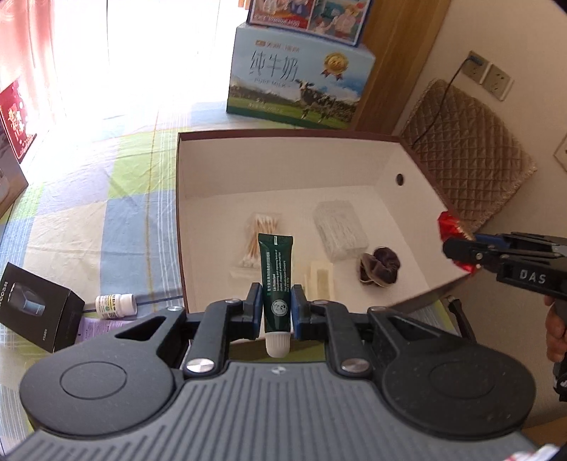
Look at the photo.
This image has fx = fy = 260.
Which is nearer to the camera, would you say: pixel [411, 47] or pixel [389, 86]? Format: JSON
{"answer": "pixel [411, 47]"}
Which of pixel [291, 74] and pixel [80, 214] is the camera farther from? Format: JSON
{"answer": "pixel [291, 74]"}
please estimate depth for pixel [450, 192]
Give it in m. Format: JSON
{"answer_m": 0.672}
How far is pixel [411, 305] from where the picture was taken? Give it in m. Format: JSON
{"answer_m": 0.249}
